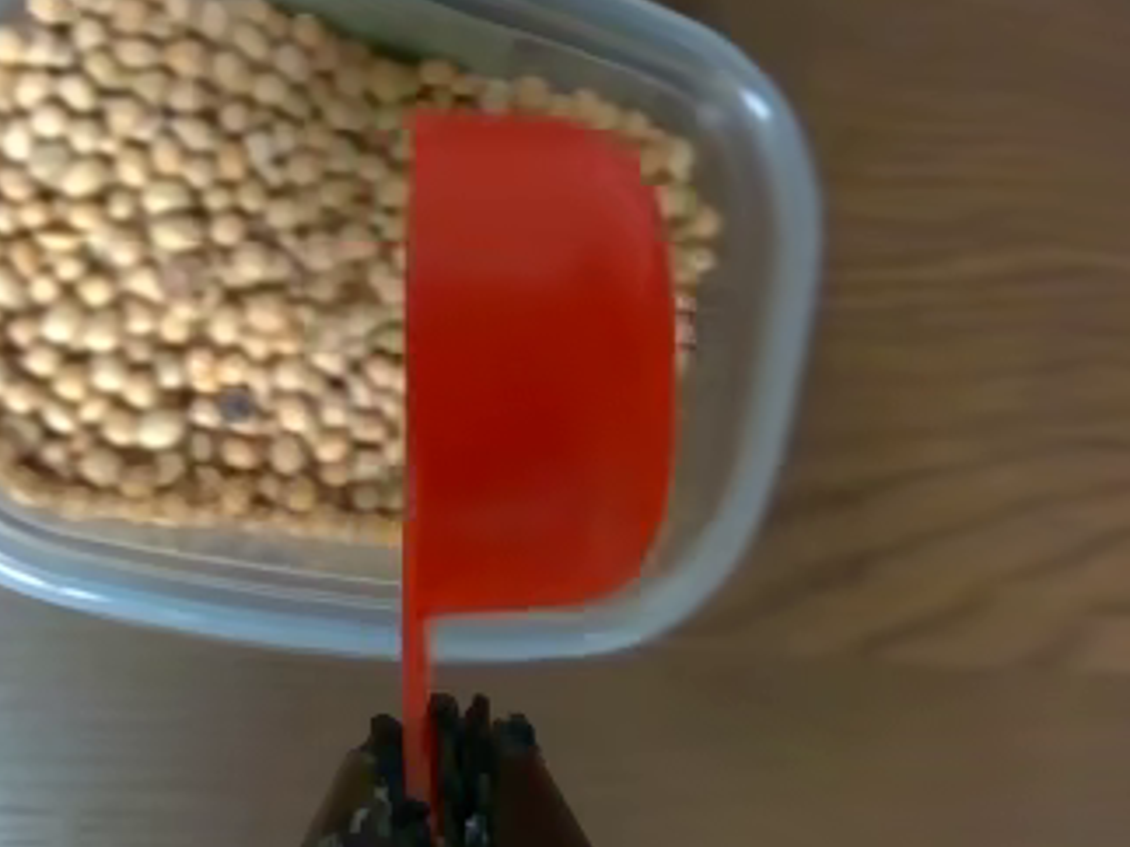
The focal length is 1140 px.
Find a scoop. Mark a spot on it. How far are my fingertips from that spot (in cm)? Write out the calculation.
Where the fingertips would meet: at (402, 834), depth ≈ 9.5 cm
Scoop: at (537, 232), depth ≈ 11.4 cm
Ahead = object depth - fingertip depth = 11.4 - 9.5 = 1.9 cm
Right of the fingertips ≈ 1.3 cm
Down from the fingertips ≈ -5.3 cm
Straight-line distance = sqrt(ahead^2 + right^2 + down^2) = sqrt(1.9^2 + 1.3^2 + (-5.3)^2) = 5.8 cm
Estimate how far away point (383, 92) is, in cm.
20.8
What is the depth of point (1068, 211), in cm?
32.0
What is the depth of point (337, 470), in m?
0.21
